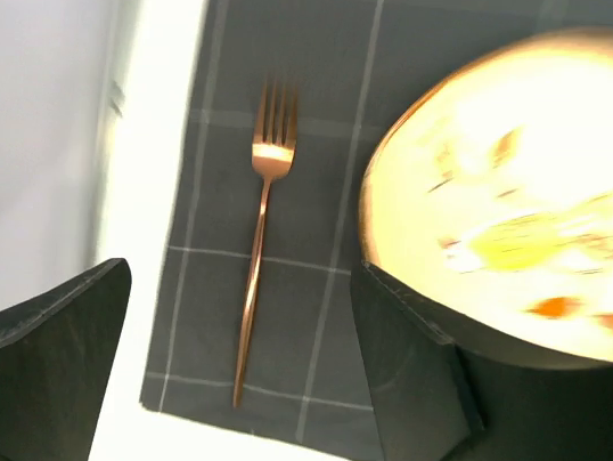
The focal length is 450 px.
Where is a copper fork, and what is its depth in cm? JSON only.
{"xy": [275, 134], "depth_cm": 30.0}
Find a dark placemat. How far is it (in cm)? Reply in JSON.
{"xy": [366, 19], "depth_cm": 28.9}
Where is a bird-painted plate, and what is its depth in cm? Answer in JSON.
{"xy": [492, 202], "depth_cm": 27.9}
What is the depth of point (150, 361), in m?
0.319
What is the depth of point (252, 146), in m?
0.303
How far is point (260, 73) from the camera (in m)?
0.301
